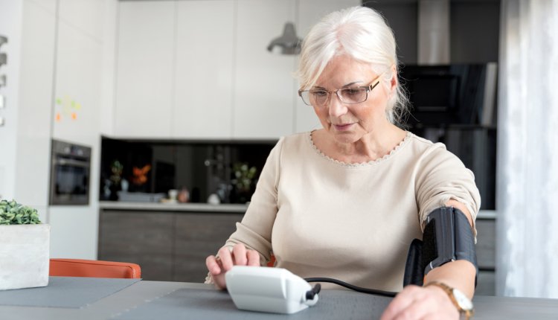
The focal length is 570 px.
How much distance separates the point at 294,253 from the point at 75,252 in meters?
3.05

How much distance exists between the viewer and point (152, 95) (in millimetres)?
4590

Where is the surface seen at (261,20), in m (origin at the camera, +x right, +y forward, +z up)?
(-0.14, 4.50, 1.10)

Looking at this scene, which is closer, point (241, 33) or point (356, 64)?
point (356, 64)

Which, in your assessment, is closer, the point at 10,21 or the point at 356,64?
the point at 356,64

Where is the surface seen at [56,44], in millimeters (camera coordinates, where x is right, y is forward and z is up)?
(-1449, 3730, 755)

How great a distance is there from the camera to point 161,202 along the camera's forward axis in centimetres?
464

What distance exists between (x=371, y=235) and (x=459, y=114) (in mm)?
3113

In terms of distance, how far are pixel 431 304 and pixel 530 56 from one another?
2780mm

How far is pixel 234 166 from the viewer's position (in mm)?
4816

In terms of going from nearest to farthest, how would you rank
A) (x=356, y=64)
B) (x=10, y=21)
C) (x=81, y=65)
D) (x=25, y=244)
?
(x=25, y=244) < (x=356, y=64) < (x=10, y=21) < (x=81, y=65)

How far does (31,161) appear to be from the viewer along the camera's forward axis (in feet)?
11.3

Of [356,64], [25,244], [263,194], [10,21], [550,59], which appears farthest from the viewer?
[10,21]

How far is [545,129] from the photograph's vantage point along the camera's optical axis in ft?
9.09

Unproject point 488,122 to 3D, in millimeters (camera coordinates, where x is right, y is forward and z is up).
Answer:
(1504, 4105, 270)

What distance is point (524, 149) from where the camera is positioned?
3.32 meters

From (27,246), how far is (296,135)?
798 mm

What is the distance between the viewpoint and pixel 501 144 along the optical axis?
12.3ft

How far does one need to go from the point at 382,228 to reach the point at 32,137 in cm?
277

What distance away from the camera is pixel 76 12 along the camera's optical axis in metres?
3.96

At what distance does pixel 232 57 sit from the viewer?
14.8 feet

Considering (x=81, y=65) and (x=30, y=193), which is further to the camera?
(x=81, y=65)

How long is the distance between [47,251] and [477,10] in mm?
4624
